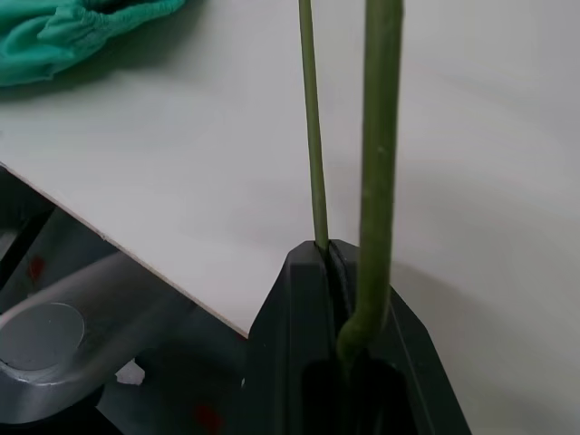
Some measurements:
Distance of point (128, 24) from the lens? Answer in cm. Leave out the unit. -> 14.4
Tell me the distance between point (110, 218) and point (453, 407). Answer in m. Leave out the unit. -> 0.133
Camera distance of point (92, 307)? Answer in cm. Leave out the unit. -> 29.2
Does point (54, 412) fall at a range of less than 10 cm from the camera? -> no
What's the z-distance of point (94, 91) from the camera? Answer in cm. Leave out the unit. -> 14.9
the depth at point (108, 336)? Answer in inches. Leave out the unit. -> 11.5
